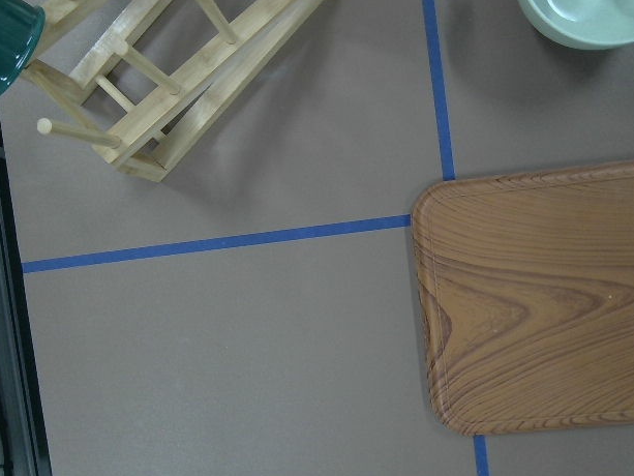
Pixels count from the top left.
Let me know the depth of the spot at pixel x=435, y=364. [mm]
401 mm
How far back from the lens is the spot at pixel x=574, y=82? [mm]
399 mm
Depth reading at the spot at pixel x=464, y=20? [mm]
406 mm
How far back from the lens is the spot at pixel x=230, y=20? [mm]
425 mm
